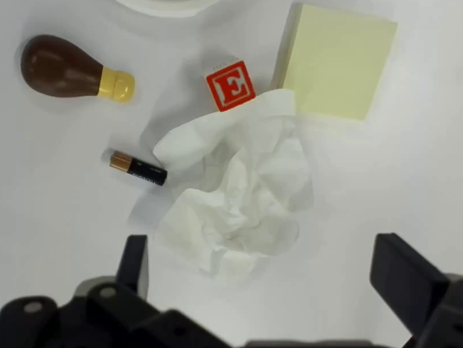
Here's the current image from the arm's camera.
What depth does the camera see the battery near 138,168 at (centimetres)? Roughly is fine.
Maybe 34 centimetres.
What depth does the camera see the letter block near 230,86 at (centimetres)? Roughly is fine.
Maybe 31 centimetres.
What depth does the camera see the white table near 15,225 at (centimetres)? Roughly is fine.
Maybe 37 centimetres.
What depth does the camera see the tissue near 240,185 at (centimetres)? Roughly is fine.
Maybe 36 centimetres.
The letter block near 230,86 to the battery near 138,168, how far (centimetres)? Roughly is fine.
The distance is about 10 centimetres.
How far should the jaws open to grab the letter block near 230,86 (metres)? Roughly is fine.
Approximately 0.03 metres.
